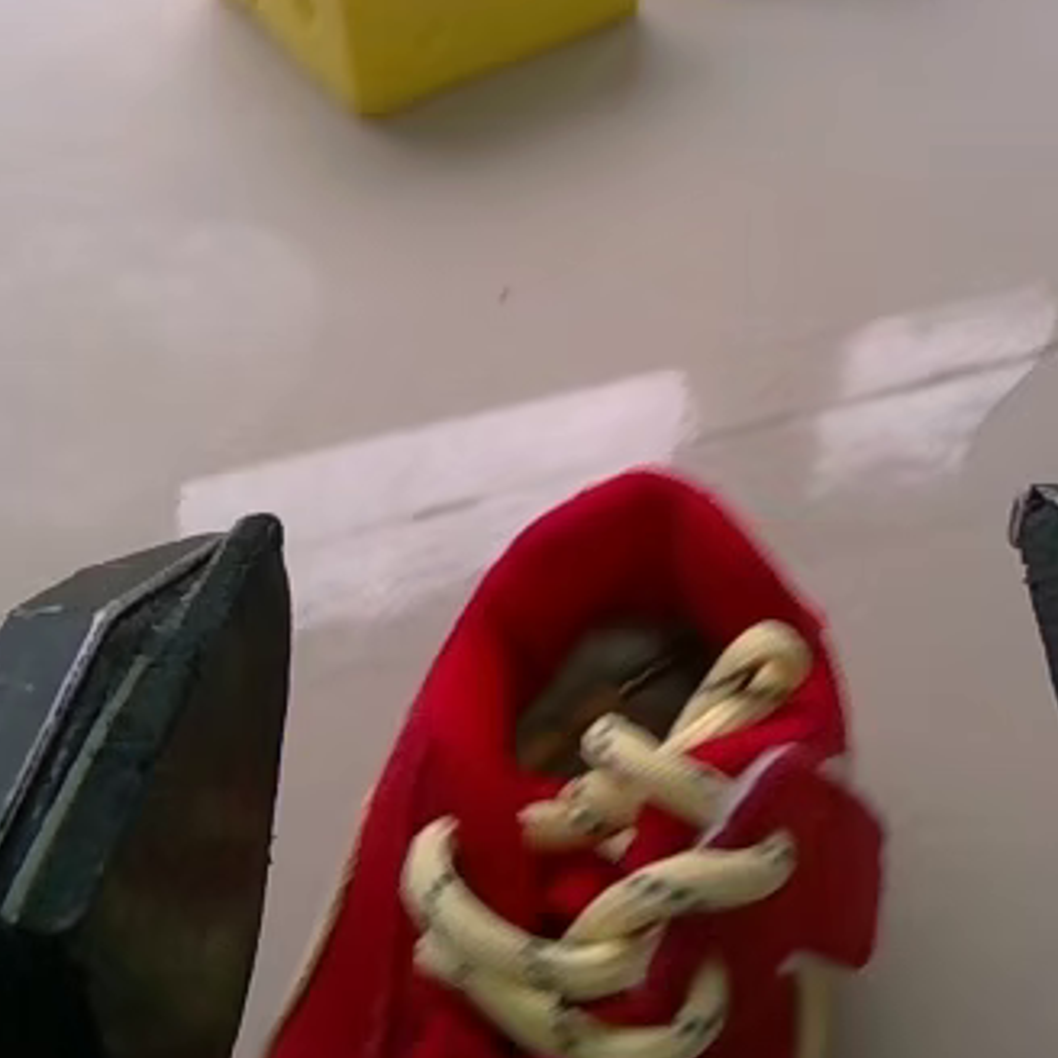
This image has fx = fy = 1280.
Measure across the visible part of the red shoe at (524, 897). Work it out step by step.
Physical span ≈ 6.2 cm
Endpoints: (361, 831), (821, 1019)
Apparent span = √((821 - 361)² + (1019 - 831)²) = 497 px
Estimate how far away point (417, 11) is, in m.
0.33
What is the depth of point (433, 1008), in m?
0.15
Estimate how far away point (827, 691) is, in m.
0.15
